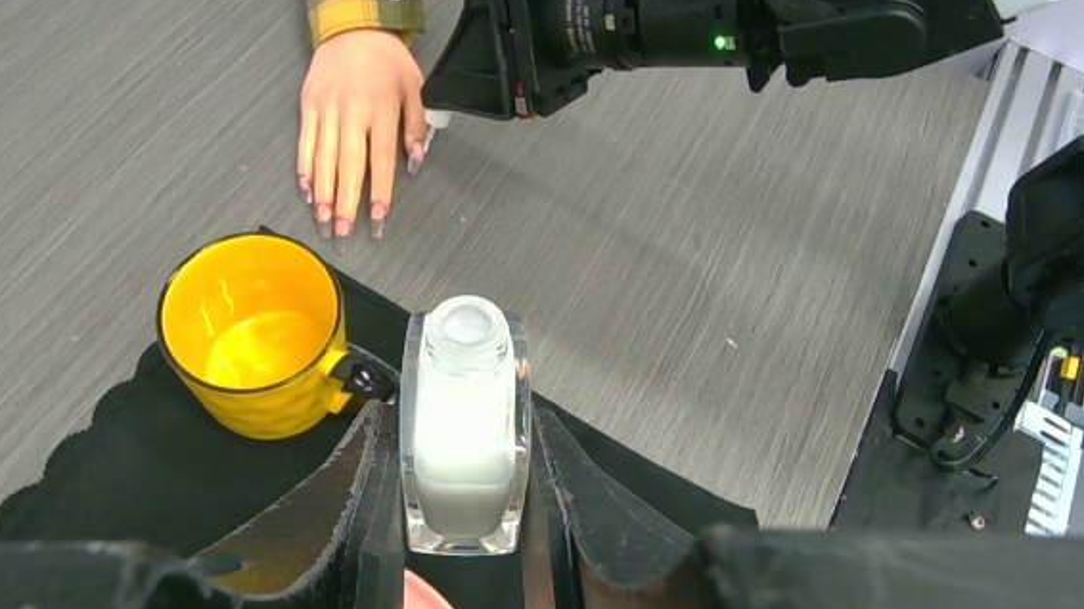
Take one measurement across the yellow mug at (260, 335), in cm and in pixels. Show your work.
True size: about 10.9 cm
Edge pixels: (209, 244), (311, 425)
Apparent size = sqrt((311 - 209)^2 + (425 - 244)^2) = 208 px
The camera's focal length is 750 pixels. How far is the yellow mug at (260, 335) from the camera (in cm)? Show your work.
Depth = focal length * true size / apparent size = 750 * 10.9 / 208 = 39.3 cm
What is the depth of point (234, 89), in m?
0.534
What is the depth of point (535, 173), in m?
0.528
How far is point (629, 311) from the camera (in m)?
0.486
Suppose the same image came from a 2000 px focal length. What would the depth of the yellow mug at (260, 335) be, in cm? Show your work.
Depth = focal length * true size / apparent size = 2000 * 10.9 / 208 = 104.8 cm
